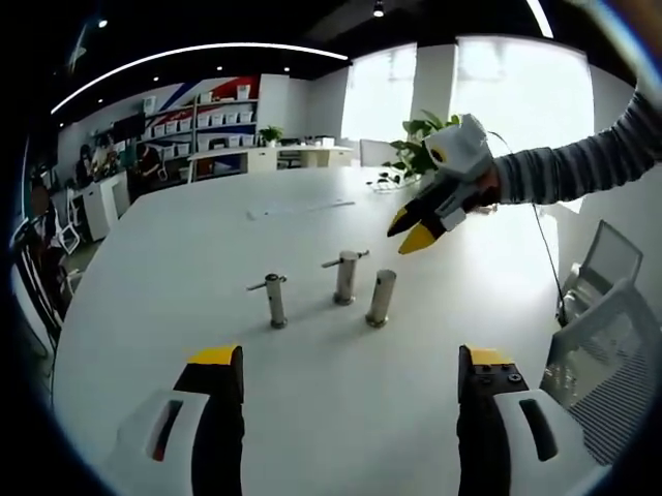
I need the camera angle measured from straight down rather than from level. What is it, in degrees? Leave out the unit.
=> 61
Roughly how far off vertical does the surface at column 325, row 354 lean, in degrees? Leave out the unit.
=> 90
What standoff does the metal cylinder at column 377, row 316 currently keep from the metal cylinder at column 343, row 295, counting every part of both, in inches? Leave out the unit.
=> 1
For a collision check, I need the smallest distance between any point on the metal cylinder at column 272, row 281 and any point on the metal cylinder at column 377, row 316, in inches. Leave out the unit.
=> 3
